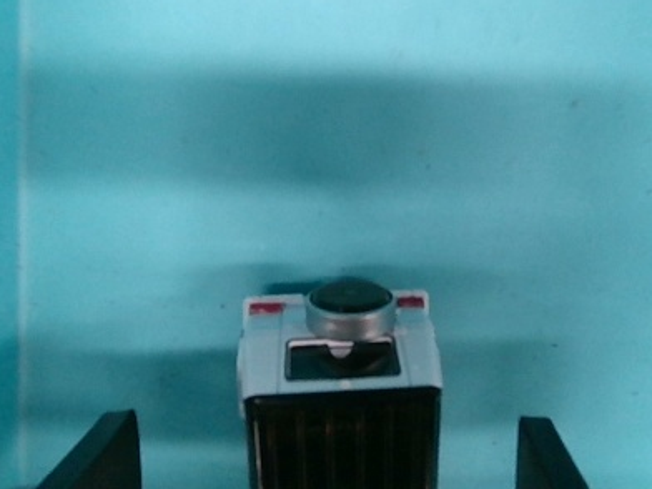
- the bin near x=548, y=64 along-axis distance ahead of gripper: 0.8 in.
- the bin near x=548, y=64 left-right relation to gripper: Right.
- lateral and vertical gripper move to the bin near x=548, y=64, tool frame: 2.3 in to the right, then 3.7 in up.
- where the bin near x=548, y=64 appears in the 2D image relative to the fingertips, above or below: Above.
